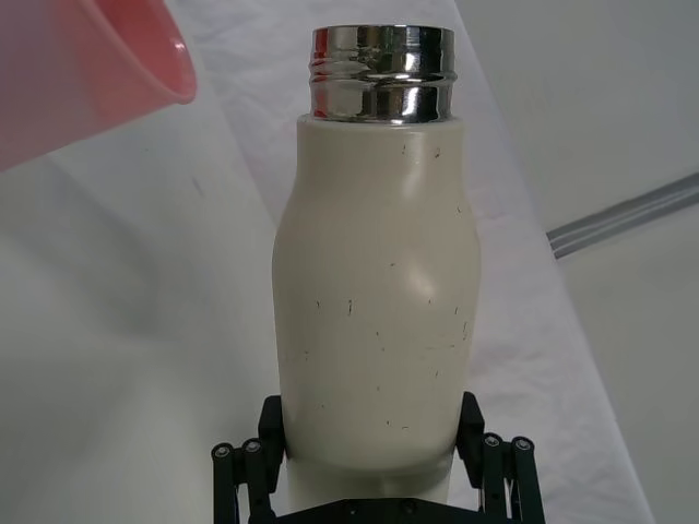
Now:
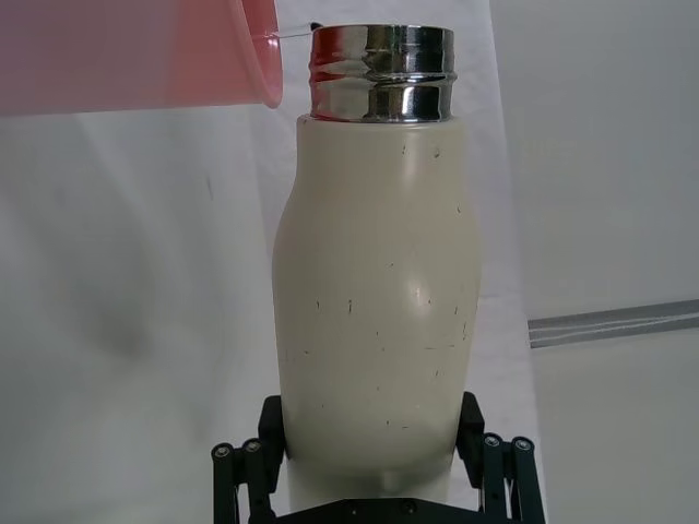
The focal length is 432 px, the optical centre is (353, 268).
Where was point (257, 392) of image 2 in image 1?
hidden
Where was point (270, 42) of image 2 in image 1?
[176, 45]
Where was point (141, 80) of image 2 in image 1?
[70, 113]
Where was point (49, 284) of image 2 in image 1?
[67, 295]
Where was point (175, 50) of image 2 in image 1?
[82, 82]
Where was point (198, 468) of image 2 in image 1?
[247, 424]
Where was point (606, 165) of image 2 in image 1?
[592, 50]
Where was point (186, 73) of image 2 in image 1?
[100, 97]
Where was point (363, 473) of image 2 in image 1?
moved
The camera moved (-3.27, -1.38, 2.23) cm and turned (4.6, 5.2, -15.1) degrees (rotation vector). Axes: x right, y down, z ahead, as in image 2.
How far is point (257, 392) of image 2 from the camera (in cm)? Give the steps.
In image 1: hidden, so can't triangulate
Depth by eye ≈ 37.1 cm
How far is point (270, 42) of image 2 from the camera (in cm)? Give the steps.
In image 1: (176, 45)
Lens distortion: small
Corrected for the turn = (176, 45) rotated by (-4.6, -5.2, 15.1) degrees = (198, 38)
Disparity in x = 198 − 270 = -72 px
Pixels from centre = 198 − 353 = -155 px
Depth = (focal length × move right − pixels from centre × move ahead) ÷ disparity = (432 × (-3.27) − (-155) × 2.23) ÷ (-72) = (-1412.64 − (-345.65)) ÷ (-72) = -1066.99 ÷ (-72) = 14.8 cm
